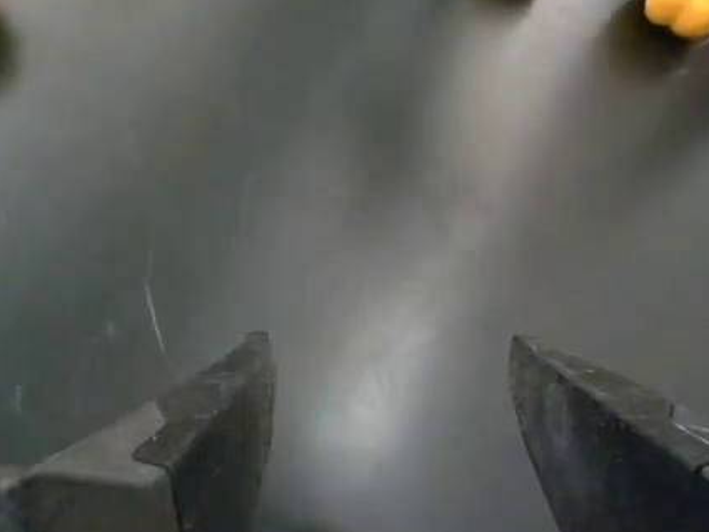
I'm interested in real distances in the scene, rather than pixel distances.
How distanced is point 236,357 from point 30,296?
0.837 feet

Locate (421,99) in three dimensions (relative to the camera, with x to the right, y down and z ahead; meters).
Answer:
(0.046, -0.117, 0.378)

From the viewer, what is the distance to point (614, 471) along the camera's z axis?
0.235 ft

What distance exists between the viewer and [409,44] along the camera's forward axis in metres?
0.39

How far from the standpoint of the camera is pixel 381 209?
34.4 cm

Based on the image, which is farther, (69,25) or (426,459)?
(69,25)

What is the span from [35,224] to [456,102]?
0.28 meters

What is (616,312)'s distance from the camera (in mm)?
348

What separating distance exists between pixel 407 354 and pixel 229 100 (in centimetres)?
20.0

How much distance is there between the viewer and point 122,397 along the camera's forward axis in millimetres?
284

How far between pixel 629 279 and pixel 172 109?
1.045 ft

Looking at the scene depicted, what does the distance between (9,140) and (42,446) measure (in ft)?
0.59

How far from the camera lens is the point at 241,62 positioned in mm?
365

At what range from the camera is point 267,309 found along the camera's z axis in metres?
0.31

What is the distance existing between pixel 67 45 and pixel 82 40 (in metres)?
0.01

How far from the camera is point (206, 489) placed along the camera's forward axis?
6.8 centimetres

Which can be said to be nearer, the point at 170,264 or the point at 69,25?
the point at 170,264

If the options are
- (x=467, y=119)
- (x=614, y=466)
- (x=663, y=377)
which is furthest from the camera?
(x=467, y=119)

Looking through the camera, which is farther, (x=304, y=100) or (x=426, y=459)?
(x=304, y=100)

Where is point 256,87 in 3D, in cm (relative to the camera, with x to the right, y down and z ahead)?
(-6.6, -12.0, 36.0)

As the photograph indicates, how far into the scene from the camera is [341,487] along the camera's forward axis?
0.941 feet

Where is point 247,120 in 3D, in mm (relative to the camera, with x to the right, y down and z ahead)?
(-70, -95, 350)

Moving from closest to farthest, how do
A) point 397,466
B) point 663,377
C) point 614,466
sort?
point 614,466 → point 397,466 → point 663,377
